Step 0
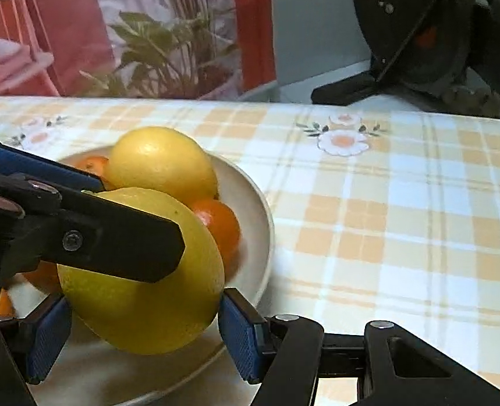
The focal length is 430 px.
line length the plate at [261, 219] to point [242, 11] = 773 mm.
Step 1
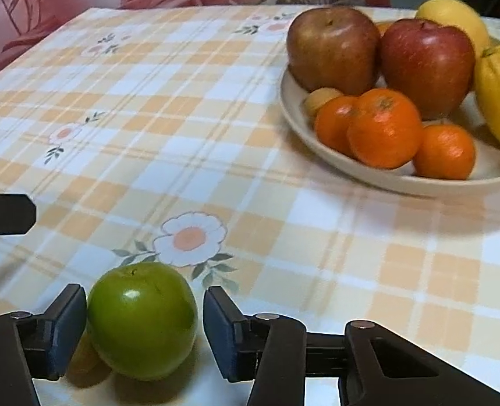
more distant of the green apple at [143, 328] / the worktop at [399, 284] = The worktop.
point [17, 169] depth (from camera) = 311 mm.
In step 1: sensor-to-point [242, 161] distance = 270 mm.
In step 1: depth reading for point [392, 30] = 240 mm.
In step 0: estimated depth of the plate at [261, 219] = 222 mm.
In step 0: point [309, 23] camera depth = 1334 mm.
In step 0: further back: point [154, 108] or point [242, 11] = Point [242, 11].
